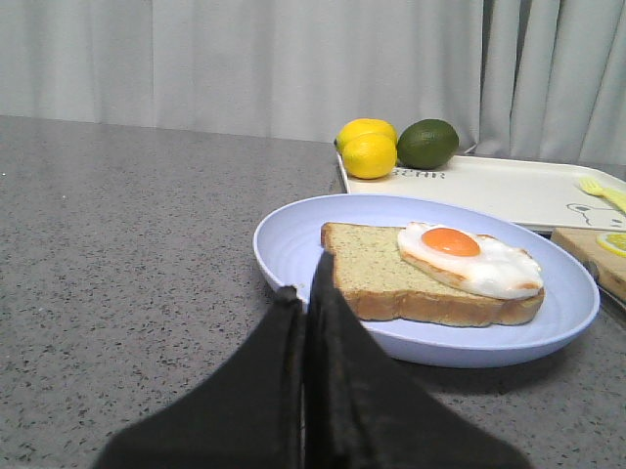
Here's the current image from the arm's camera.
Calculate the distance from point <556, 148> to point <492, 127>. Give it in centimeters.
11.8
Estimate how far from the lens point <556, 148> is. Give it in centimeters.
79.7
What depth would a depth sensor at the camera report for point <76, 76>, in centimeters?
73.7
